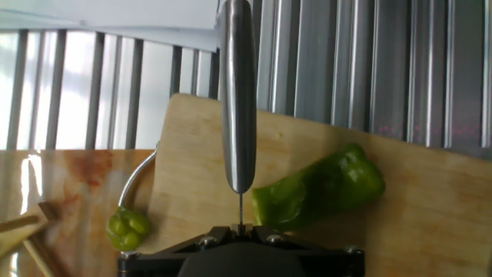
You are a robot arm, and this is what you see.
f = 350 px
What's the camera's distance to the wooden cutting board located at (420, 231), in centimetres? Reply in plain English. Along the camera's viewing axis, the wooden cutting board located at (420, 231) is 32.9 cm out.
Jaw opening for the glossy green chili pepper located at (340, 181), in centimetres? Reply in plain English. To fit around the glossy green chili pepper located at (340, 181), the fingers should spread 4.4 cm.
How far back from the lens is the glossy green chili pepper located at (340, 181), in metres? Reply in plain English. Looking through the camera, the glossy green chili pepper located at (340, 181) is about 0.295 m away.
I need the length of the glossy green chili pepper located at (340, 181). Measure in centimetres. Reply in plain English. The physical length of the glossy green chili pepper located at (340, 181) comes to roughly 11.1 cm.
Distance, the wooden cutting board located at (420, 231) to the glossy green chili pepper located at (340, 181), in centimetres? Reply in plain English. The straight-line distance between the wooden cutting board located at (420, 231) and the glossy green chili pepper located at (340, 181) is 10.4 cm.
